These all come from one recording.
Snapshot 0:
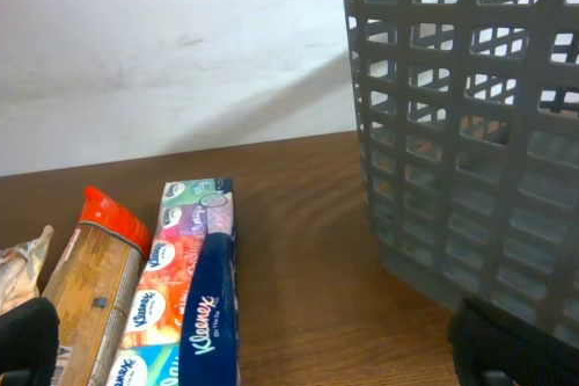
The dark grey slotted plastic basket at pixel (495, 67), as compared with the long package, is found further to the right in the image.
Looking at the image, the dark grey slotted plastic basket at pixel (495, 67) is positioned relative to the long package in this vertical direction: up.
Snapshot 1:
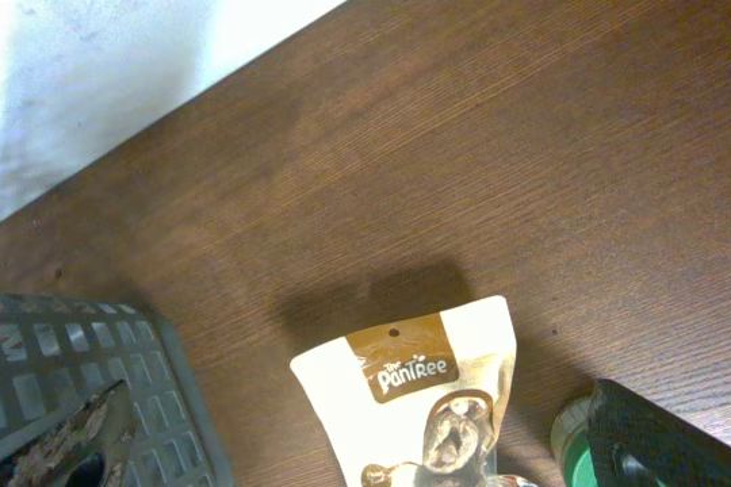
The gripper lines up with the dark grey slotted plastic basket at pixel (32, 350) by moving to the left.
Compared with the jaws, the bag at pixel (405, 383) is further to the right in the image.
